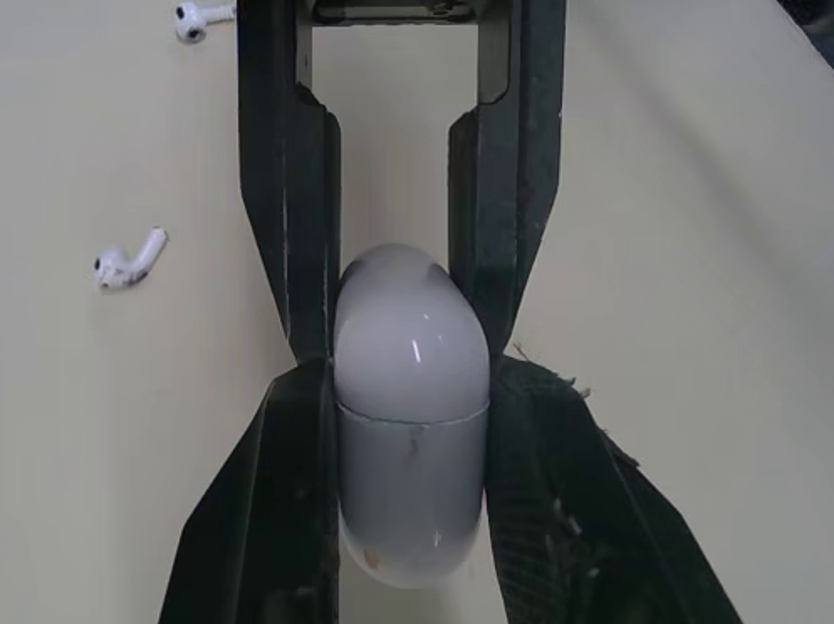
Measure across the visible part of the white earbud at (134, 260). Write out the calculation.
True span ≈ 2.7 cm
Endpoints: (96, 277), (164, 247)
Span in pixels = √((164 − 96)² + (277 − 247)²) = 74 px
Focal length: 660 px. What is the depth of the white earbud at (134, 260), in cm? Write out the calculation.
Depth = focal length × true span / span in pixels = 660 × 2.7 / 74 = 24.1 cm
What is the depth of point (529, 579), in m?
0.070
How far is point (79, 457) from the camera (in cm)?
22.0
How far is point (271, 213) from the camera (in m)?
0.099
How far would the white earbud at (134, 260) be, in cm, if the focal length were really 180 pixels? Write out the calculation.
Depth = focal length × true span / span in pixels = 180 × 2.7 / 74 = 6.6 cm
